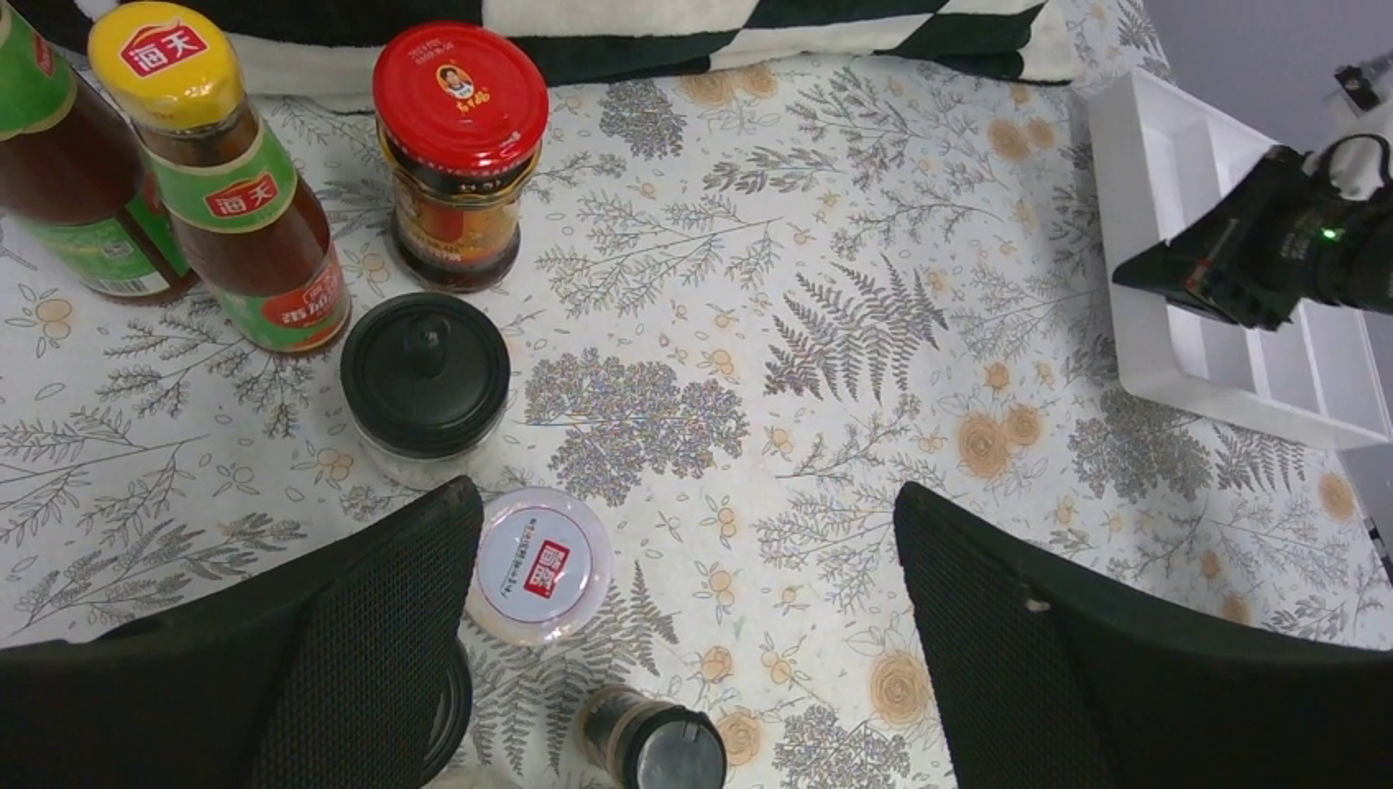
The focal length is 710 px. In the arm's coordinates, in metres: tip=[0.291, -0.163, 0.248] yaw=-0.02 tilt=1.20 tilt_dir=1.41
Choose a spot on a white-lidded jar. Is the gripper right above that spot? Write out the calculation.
White-lidded jar: pixel (544, 567)
Where the gripper would land: (571, 553)
Error right in the image ≈ -0.010 m
Error up in the image ≈ -0.006 m
Image right, in the arm's axes = (cos(yaw), sin(yaw)) = (cos(-0.02), sin(-0.02)) = (1.000, -0.020)
Image up, in the arm's axes = (-sin(yaw), cos(yaw)) = (0.020, 1.000)
Move = error right × image right + error up × image up = -0.010 × (1.000, -0.020) + (-0.006) × (0.020, 1.000) = (-0.010, -0.006) m
Target = tip + move = (0.291, -0.163) + (-0.010, -0.006) = (0.281, -0.169) m
Length of the move = √((-0.010)² + (-0.006)²) = 0.012 m
Lined up (within 0.02 m)? 0.012 < 0.02, so yes
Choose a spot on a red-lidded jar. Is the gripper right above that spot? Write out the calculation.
Red-lidded jar: pixel (457, 81)
Where the gripper would land: (571, 553)
Error right in the image ≈ -0.061 m
Error up in the image ≈ 0.172 m
Image right, in the arm's axes = (cos(yaw), sin(yaw)) = (cos(-0.02), sin(-0.02)) = (1.000, -0.020)
Image up, in the arm's axes = (-sin(yaw), cos(yaw)) = (0.020, 1.000)
Move = error right × image right + error up × image up = -0.061 × (1.000, -0.020) + 0.172 × (0.020, 1.000) = (-0.058, 0.173) m
Target = tip + move = (0.291, -0.163) + (-0.058, 0.173) = (0.233, 0.010) m
Length of the move = √((-0.058)² + 0.173²) = 0.182 m
Lined up (within 0.02 m)? 0.182 ≥ 0.02, so no
